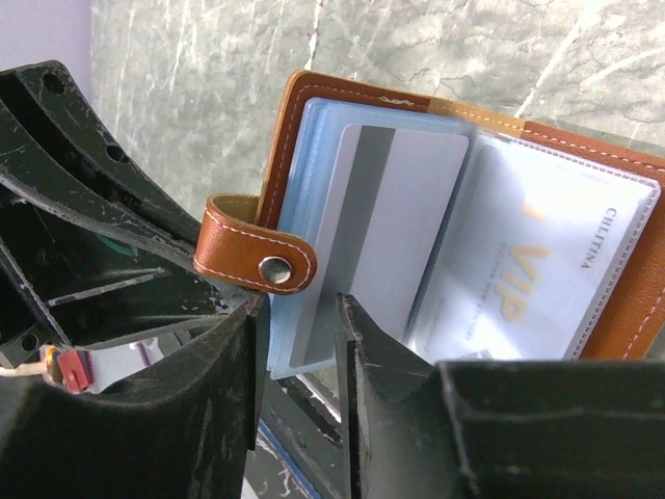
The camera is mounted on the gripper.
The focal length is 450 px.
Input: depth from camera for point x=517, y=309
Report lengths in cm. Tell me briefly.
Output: Looks like 14.4 centimetres.
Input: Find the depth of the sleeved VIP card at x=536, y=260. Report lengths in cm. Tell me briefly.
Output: The camera is 13.9 centimetres from the sleeved VIP card at x=536, y=260.
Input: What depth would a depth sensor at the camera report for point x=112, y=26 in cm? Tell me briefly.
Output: Close to 49.9 centimetres.
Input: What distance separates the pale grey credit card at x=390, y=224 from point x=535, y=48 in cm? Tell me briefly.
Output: Roughly 7.1 centimetres in a straight line.
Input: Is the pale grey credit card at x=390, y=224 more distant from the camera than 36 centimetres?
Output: Nope.
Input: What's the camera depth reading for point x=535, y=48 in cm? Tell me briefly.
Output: Estimated at 14.2 centimetres.
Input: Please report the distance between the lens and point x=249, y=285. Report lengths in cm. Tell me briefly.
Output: Maybe 13.8 centimetres.
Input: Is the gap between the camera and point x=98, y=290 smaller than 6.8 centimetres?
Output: Nope.
